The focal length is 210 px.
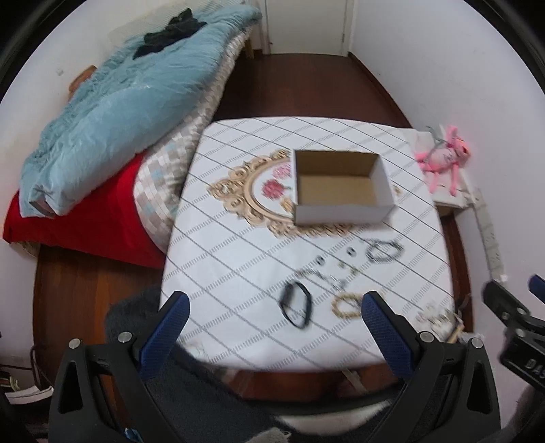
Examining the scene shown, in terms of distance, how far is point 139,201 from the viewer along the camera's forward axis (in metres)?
0.392

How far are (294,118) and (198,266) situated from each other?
432 millimetres

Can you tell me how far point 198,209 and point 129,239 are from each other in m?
0.252

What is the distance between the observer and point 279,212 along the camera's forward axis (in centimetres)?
38.8

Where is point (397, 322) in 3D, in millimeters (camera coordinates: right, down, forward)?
(55, 40, 75)

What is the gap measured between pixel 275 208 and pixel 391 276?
0.818ft

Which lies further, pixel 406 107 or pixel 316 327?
pixel 406 107

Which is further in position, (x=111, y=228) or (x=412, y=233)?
(x=111, y=228)

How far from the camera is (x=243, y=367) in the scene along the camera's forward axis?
285mm

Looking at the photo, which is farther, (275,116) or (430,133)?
(275,116)

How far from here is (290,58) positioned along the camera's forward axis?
5.174 feet

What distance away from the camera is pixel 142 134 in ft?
1.231

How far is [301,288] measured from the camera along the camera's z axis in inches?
13.05

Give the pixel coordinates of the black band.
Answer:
[296, 305]

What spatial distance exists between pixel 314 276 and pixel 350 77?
189.1cm

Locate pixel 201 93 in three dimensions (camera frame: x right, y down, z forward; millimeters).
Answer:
(-232, -438, 525)

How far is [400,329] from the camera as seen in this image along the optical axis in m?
0.071

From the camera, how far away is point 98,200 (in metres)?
0.374
